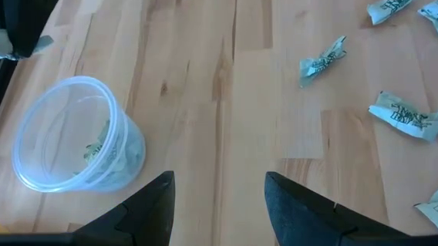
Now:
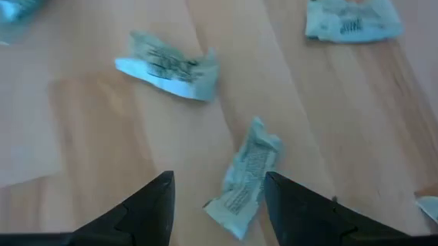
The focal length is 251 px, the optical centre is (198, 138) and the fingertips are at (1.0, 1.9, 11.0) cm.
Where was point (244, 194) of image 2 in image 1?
out of view
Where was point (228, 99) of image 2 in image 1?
out of view
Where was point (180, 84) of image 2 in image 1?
[413, 127]
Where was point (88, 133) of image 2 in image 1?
[341, 143]
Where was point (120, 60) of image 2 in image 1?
[373, 106]
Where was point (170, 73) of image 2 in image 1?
[406, 120]
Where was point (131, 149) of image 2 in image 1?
[366, 159]
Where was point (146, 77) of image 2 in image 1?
[387, 119]
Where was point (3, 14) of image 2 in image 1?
[307, 72]
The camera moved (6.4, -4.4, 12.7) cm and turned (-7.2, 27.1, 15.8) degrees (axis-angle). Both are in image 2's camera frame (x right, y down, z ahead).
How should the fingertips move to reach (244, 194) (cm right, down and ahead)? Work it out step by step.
Match in image 1: out of view, so can't triangulate
Depth by eye ≈ 12.6 cm
Right of the camera = (x - centre x) * depth / focal length = (244 - 198) * 12.6 / 251 = 2.3 cm
Down from the camera = (y - centre y) * depth / focal length = (194 - 138) * 12.6 / 251 = 2.8 cm
From the fingertips = (right, down, depth) - fingertips = (2.3, 2.8, 12.6) - (1.0, 1.9, 11.0) = (1.3, 0.9, 1.6) cm
Between the fingers? maybe
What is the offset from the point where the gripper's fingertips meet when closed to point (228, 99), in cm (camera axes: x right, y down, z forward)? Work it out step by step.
Match in image 1: out of view, so can't triangulate
Depth by eye ≈ 13.9 cm
Right of the camera = (x - centre x) * depth / focal length = (228 - 198) * 13.9 / 251 = 1.7 cm
Down from the camera = (y - centre y) * depth / focal length = (99 - 138) * 13.9 / 251 = -2.2 cm
From the fingertips = (right, down, depth) - fingertips = (1.7, -2.2, 13.9) - (1.0, 1.9, 11.0) = (0.7, -4.1, 2.9) cm
Between the fingers? no
